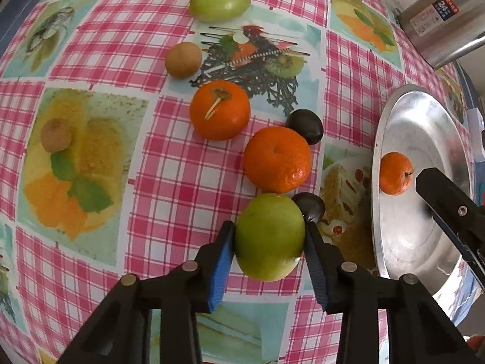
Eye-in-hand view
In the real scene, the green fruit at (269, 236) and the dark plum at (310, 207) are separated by 4.0 cm, point to point.
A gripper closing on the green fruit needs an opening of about 3.6 cm.
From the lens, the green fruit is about 9.8 cm away.
